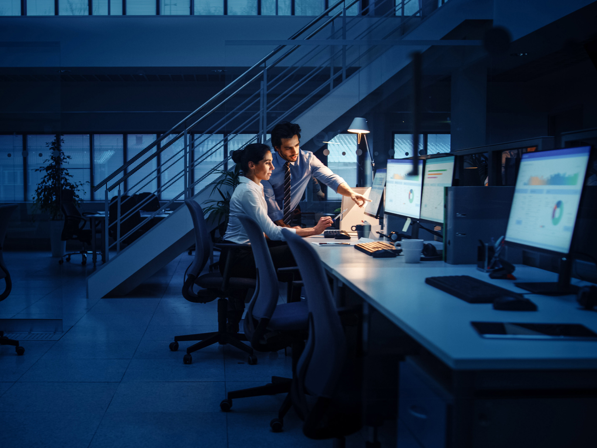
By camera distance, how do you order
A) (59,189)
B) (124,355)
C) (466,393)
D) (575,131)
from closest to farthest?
(466,393), (575,131), (124,355), (59,189)

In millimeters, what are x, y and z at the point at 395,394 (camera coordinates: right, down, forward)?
(297, 522, 1461)

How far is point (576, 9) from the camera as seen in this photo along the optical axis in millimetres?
4266

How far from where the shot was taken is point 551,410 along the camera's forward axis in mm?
1146

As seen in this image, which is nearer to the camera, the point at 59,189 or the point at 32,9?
the point at 59,189

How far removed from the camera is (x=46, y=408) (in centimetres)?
233

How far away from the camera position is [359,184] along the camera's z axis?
16.2ft

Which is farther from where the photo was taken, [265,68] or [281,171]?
[265,68]

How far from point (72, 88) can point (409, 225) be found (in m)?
8.51

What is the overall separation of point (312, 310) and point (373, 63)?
13.6 ft

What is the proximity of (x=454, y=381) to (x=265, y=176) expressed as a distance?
210 cm

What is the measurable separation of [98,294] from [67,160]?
18.0 feet

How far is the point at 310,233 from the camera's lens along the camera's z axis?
3.11m

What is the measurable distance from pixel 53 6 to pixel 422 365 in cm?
869

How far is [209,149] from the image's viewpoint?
17.7 ft

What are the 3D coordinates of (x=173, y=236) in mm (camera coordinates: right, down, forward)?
(-1273, 123, 4851)

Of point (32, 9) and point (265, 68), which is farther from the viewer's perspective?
point (32, 9)

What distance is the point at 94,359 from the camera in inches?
119

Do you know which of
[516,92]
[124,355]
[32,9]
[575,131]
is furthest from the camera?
[32,9]

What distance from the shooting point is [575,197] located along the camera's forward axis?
1425 millimetres

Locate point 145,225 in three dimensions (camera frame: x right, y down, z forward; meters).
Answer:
(-2.21, 0.03, 6.83)

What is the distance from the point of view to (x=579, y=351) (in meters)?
1.00

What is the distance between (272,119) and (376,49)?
132 centimetres
